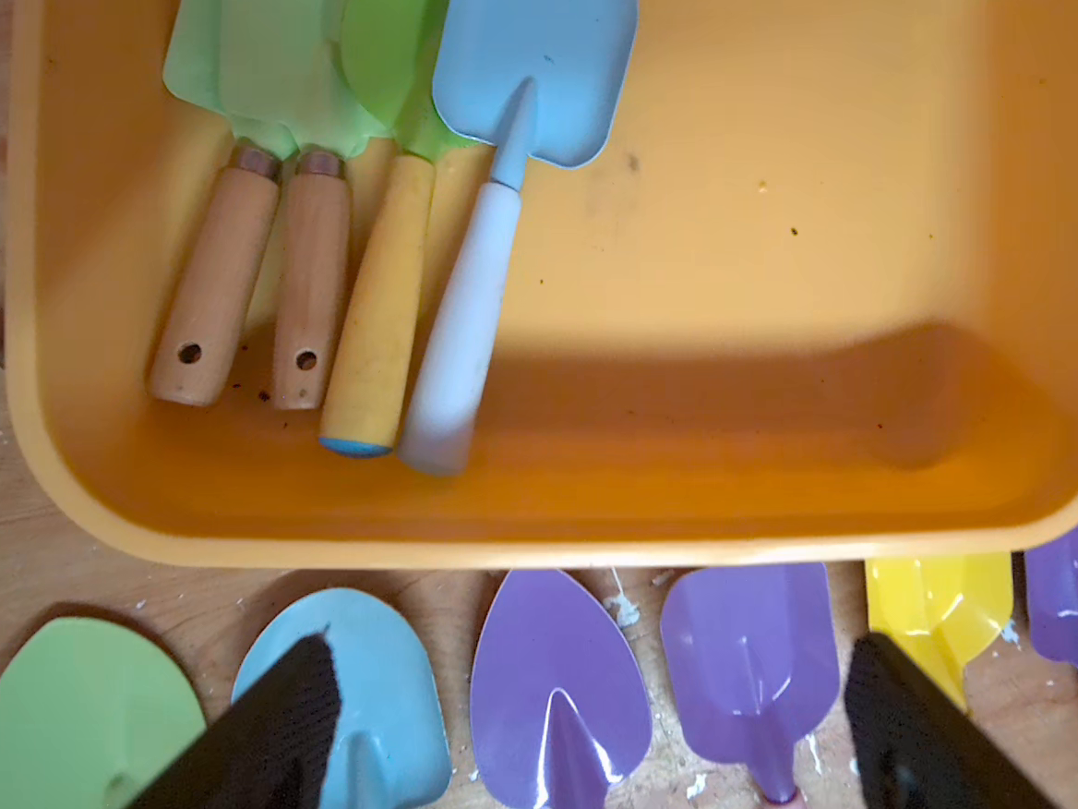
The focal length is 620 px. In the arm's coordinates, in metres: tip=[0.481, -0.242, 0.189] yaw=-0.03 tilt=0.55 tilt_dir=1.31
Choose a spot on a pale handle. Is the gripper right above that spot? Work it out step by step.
Pale handle: at (462, 338)
Where the gripper would land: (538, 496)
Gap right in the picture ≈ -0.028 m
Gap up in the picture ≈ 0.051 m
Picture right, in the arm's axes = (cos(yaw), sin(yaw)) = (cos(-0.03), sin(-0.03)) = (1.000, -0.030)
Picture up, in the arm's axes = (-sin(yaw), cos(yaw)) = (0.030, 1.000)
Move = gap right * picture right + gap up * picture up = -0.028 * (1.000, -0.030) + 0.051 * (0.030, 1.000) = (-0.026, 0.052) m
Goal = tip + move = (0.481, -0.242) + (-0.026, 0.052) = (0.455, -0.190) m
Distance to move = sqrt((-0.026)^2 + 0.052^2) = 0.058 m
Lined up (within 0.02 m)? 0.058 >= 0.02, so no
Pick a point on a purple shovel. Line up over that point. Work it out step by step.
Purple shovel: at (561, 707)
Where the gripper would land: (538, 496)
Gap right in the picture ≈ 0.012 m
Gap up in the picture ≈ -0.088 m
Picture right, in the arm's axes = (cos(yaw), sin(yaw)) = (cos(-0.03), sin(-0.03)) = (1.000, -0.030)
Picture up, in the arm's axes = (-sin(yaw), cos(yaw)) = (0.030, 1.000)
Move = gap right * picture right + gap up * picture up = 0.012 * (1.000, -0.030) + (-0.088) * (0.030, 1.000) = (0.009, -0.088) m
Goal = tip + move = (0.481, -0.242) + (0.009, -0.088) = (0.490, -0.330) m
Distance to move = sqrt(0.009^2 + (-0.088)^2) = 0.088 m
Lined up before the move (within 0.02 m)? 0.088 >= 0.02, so no
